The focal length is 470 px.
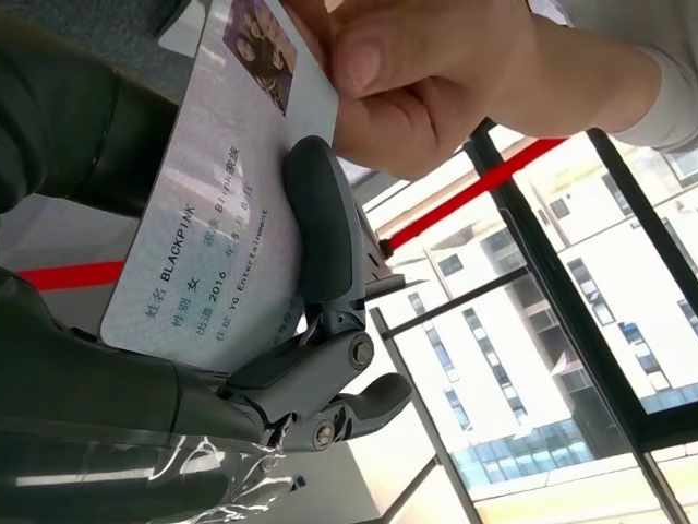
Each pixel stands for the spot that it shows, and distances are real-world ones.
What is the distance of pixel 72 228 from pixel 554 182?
3.19 m

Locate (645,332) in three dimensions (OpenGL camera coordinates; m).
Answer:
(1.963, -0.469, -3.189)

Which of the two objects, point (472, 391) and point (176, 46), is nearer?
point (176, 46)

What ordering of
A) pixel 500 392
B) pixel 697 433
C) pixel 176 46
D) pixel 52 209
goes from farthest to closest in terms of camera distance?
1. pixel 500 392
2. pixel 697 433
3. pixel 52 209
4. pixel 176 46

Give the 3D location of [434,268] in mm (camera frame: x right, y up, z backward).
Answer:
(720, -52, -4027)

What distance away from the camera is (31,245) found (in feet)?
7.48

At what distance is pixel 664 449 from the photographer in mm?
3195

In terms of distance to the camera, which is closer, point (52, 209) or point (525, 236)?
point (52, 209)

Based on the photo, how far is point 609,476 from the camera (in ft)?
11.12

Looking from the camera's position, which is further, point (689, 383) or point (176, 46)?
point (689, 383)

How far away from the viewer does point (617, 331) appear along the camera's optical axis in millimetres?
3273

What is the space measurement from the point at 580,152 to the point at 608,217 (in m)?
0.51

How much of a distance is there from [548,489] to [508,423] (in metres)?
0.55

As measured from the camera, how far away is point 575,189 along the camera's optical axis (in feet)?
11.30

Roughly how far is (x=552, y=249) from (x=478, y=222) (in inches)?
24.75

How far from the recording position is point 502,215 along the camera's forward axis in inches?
143.76

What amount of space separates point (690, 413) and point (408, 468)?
6.151ft

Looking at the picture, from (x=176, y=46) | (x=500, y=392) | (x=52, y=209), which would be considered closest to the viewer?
(x=176, y=46)

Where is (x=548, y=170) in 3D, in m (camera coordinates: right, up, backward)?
(1.469, 0.673, -3.549)

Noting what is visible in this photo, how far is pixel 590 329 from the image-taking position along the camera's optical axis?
329.4 centimetres

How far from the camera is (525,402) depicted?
365.7 cm

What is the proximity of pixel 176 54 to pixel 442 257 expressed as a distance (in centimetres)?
286.8

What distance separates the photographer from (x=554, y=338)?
354.1cm
